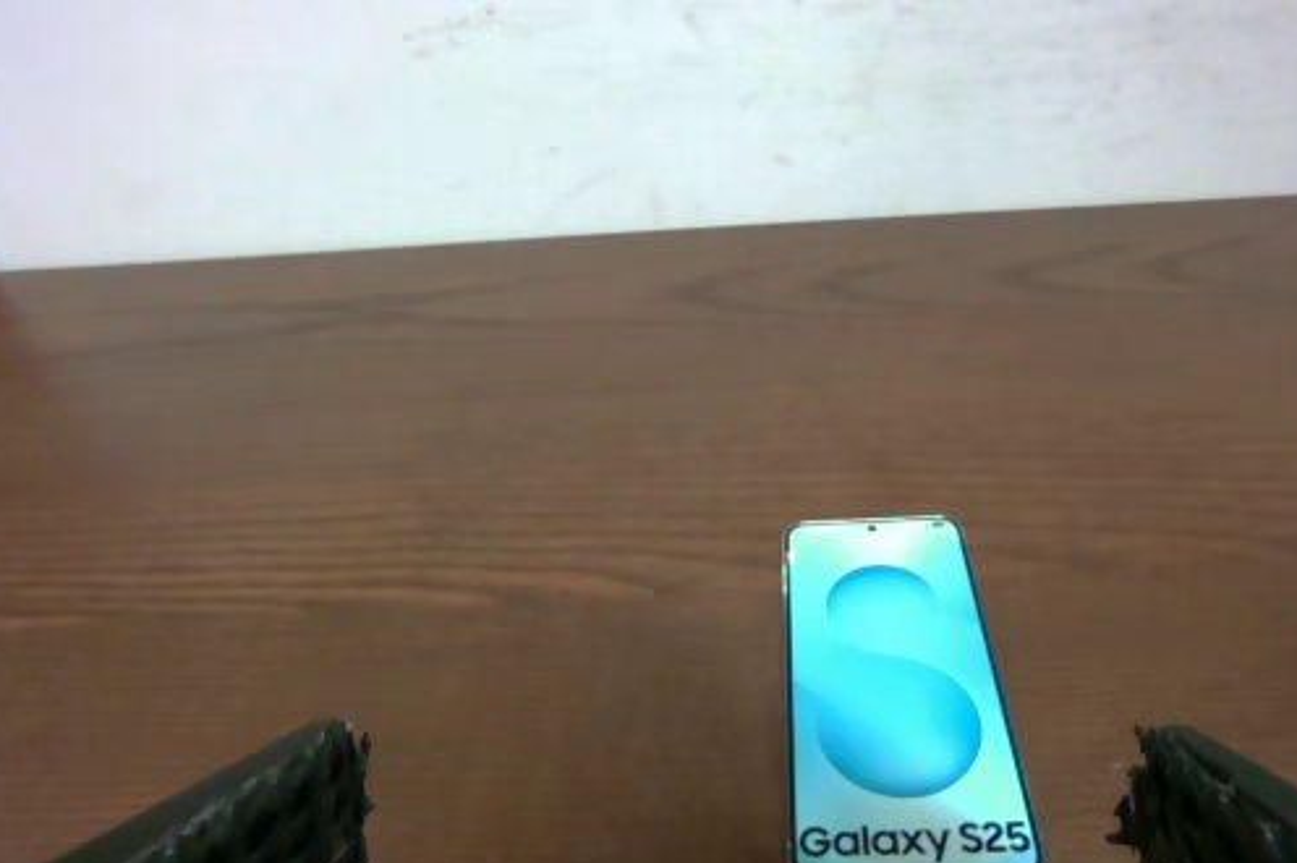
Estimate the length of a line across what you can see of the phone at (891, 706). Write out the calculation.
Physical span ≈ 6.7 cm
Endpoints: (790, 708), (1002, 704)
Span in pixels = √((1002 − 790)² + (708 − 704)²) = 212 px
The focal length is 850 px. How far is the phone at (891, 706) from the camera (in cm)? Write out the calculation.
Distance = focal length × physical span ÷ span in pixels = 850 × 6.7 ÷ 212 = 26.9 cm
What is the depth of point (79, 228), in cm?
58.8
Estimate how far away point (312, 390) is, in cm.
46.0
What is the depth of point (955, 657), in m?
0.28
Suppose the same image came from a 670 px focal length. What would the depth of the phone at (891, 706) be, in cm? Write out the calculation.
Distance = focal length × physical span ÷ span in pixels = 670 × 6.7 ÷ 212 = 21.2 cm
